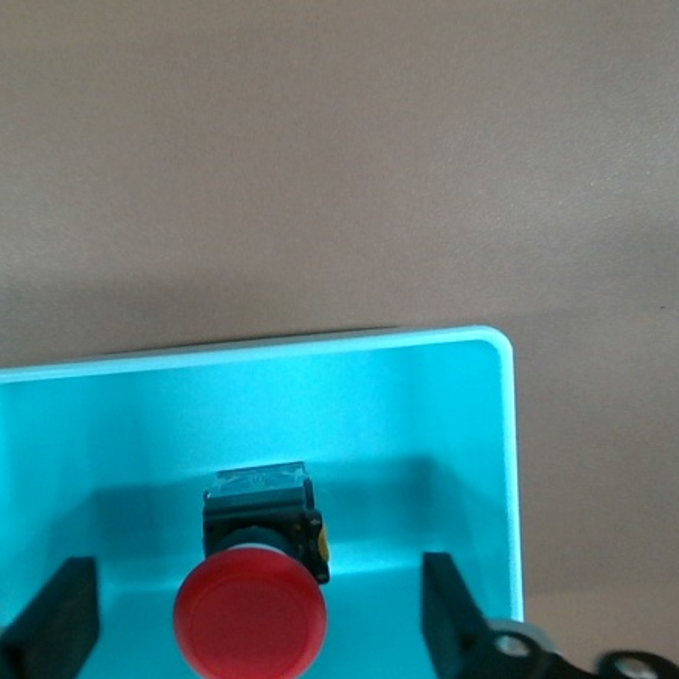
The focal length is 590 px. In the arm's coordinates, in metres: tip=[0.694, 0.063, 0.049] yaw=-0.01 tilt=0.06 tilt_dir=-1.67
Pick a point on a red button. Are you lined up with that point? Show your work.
Red button: at (249, 620)
Spot straight below the gripper: (262, 571)
Error right in the picture ≈ -0.003 m
Error up in the picture ≈ -0.005 m
Picture right, in the arm's axes = (cos(yaw), sin(yaw)) = (cos(-0.01), sin(-0.01)) = (1.000, -0.010)
Picture up, in the arm's axes = (-sin(yaw), cos(yaw)) = (0.010, 1.000)
Move = error right * picture right + error up * picture up = -0.003 * (1.000, -0.010) + (-0.005) * (0.010, 1.000) = (-0.003, -0.005) m
Target = tip + move = (0.694, 0.063) + (-0.003, -0.005) = (0.691, 0.058) m
Distance to move = sqrt((-0.003)^2 + (-0.005)^2) = 0.006 m
Lined up (within 0.02 m)? 0.006 < 0.02, so yes
